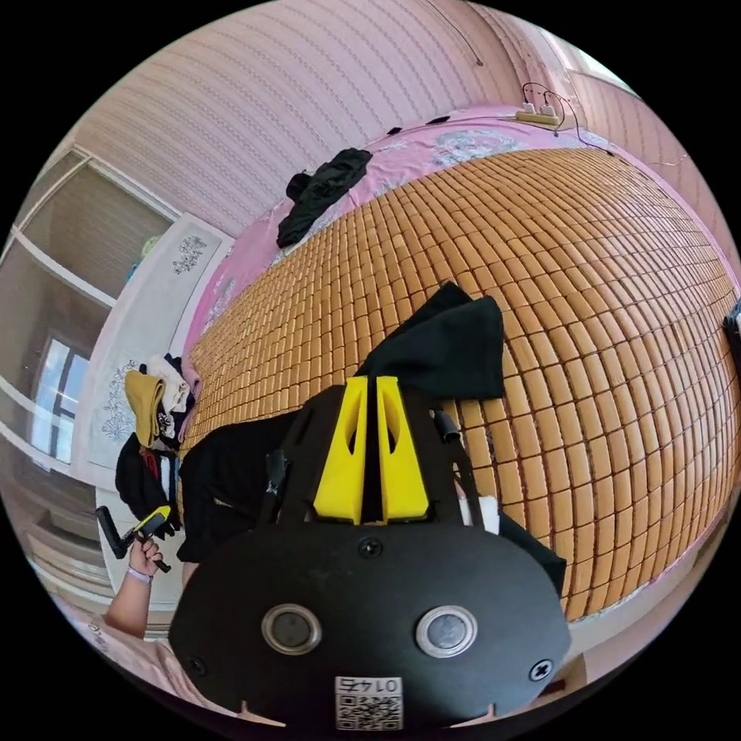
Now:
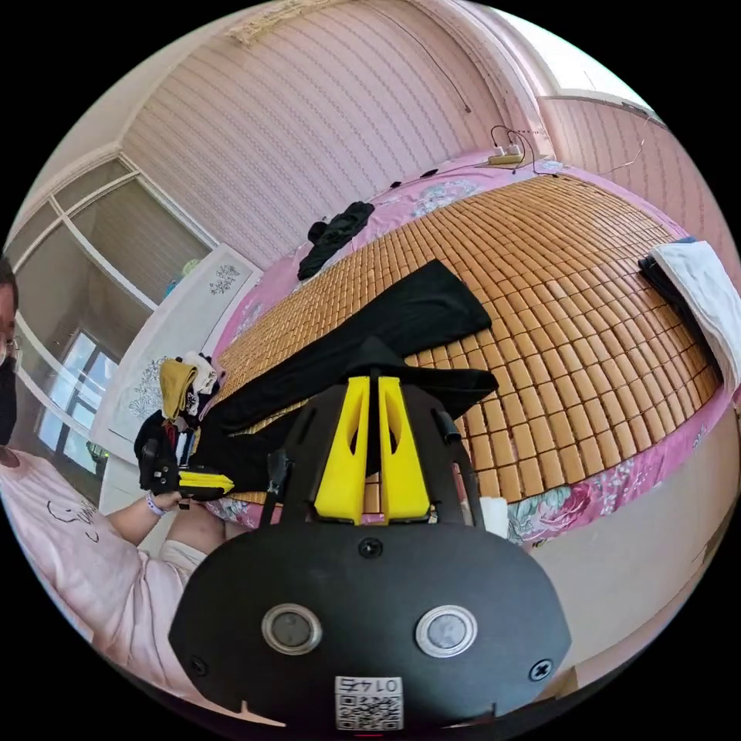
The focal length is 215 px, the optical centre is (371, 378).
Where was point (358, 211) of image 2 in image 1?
[351, 159]
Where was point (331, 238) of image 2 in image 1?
[320, 191]
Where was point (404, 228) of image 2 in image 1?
[428, 178]
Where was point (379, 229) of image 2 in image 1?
[389, 179]
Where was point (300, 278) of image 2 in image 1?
[281, 245]
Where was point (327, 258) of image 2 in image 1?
[316, 216]
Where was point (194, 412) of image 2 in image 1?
[171, 434]
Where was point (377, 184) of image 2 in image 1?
[368, 132]
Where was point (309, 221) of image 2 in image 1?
[287, 175]
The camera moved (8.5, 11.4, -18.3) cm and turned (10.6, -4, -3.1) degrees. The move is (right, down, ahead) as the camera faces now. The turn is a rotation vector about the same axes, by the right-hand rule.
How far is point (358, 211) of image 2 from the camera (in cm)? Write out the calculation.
Match in image 1: (351, 159)
Lens distortion: too large to triangulate
Depth by eye: about 95.1 cm
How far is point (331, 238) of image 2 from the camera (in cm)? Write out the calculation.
Match in image 1: (320, 191)
Lens distortion: too large to triangulate
Depth by eye: about 85.6 cm
